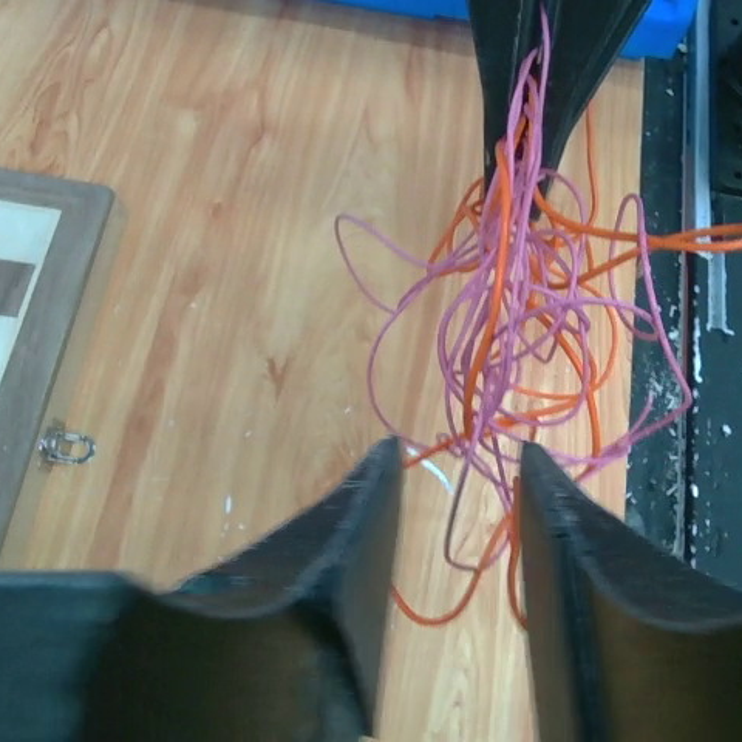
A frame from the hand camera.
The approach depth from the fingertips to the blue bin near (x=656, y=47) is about 38.1cm.
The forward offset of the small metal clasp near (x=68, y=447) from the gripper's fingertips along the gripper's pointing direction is 10.5cm.
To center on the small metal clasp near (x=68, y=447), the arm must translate left.
